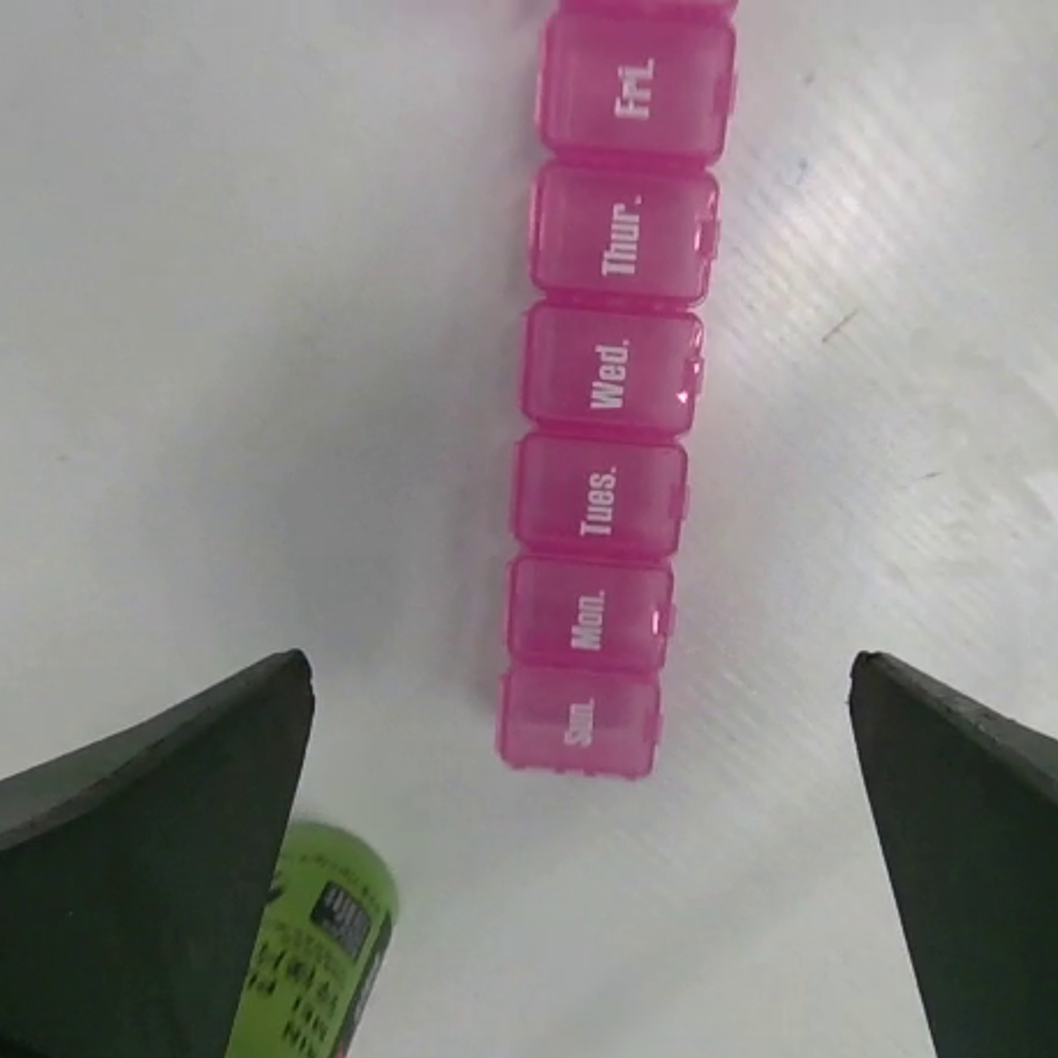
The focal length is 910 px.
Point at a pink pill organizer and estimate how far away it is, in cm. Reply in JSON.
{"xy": [637, 70], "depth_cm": 18.3}
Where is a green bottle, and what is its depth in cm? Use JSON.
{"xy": [334, 897], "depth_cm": 23.7}
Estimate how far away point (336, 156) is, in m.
0.212
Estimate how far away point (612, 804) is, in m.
0.253
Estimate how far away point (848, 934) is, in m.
0.260
